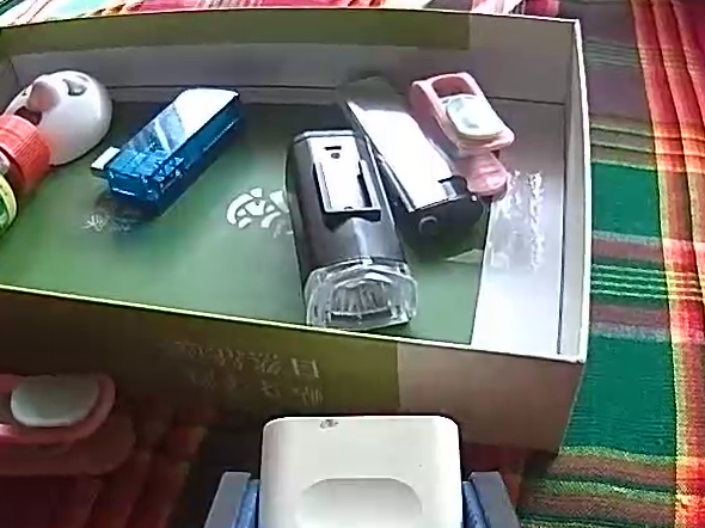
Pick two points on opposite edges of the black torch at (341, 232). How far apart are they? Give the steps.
True size ≈ 2.8 cm
Opposite edges: (294, 238), (398, 225)
Apparent size = sqrt((398 - 294)^2 + (238 - 225)^2) = 105 px
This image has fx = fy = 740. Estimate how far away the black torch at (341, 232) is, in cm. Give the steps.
Distance from the camera = focal length * true size / apparent size = 740 * 2.8 / 105 = 19.7 cm
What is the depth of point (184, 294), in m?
0.207
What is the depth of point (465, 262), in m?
0.206
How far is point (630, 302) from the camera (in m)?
0.193
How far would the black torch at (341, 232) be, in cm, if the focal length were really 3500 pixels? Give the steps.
Distance from the camera = focal length * true size / apparent size = 3500 * 2.8 / 105 = 93.3 cm
